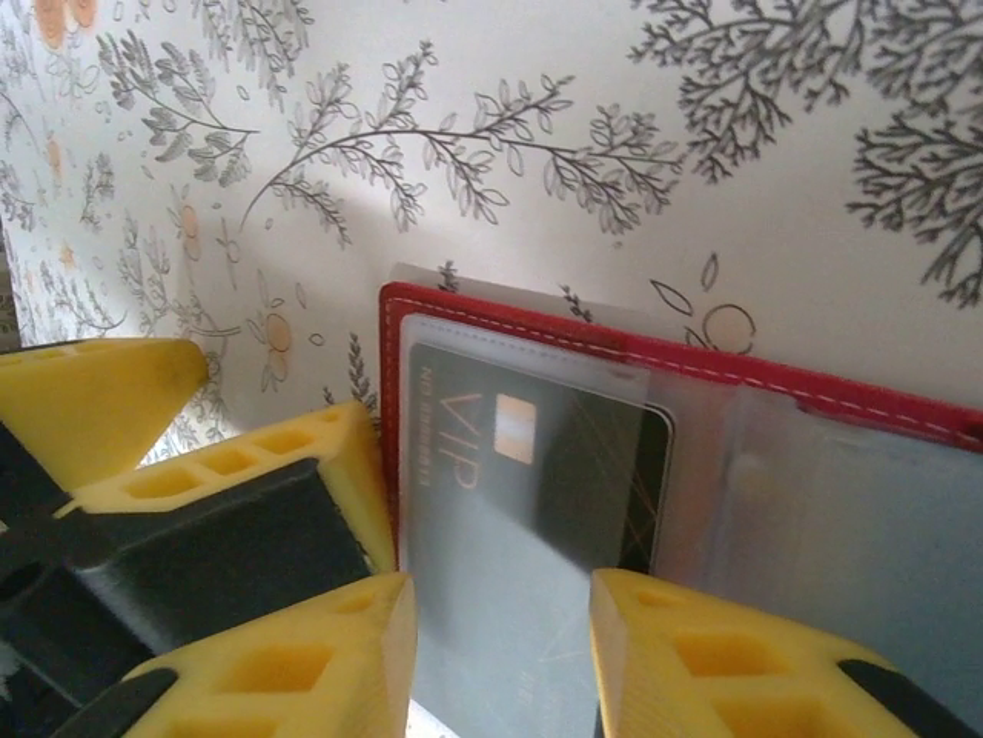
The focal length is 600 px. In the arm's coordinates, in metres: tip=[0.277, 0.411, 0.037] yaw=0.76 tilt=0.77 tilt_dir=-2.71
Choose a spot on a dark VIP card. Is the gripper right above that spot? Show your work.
Dark VIP card: at (533, 472)
Where the gripper would land: (568, 555)
Gap right in the picture ≈ -0.007 m
Gap up in the picture ≈ 0.014 m
Picture right, in the arm's axes = (cos(yaw), sin(yaw)) = (cos(0.76), sin(0.76)) = (0.725, 0.689)
Picture up, in the arm's axes = (-sin(yaw), cos(yaw)) = (-0.689, 0.725)
Move = gap right × picture right + gap up × picture up = -0.007 × (0.725, 0.689) + 0.014 × (-0.689, 0.725) = (-0.015, 0.005) m
Goal = tip + move = (0.277, 0.411) + (-0.015, 0.005) = (0.262, 0.416) m
Distance to move = √((-0.015)² + 0.005²) = 0.016 m
Lined up (within 0.02 m)? 0.016 < 0.02, so yes
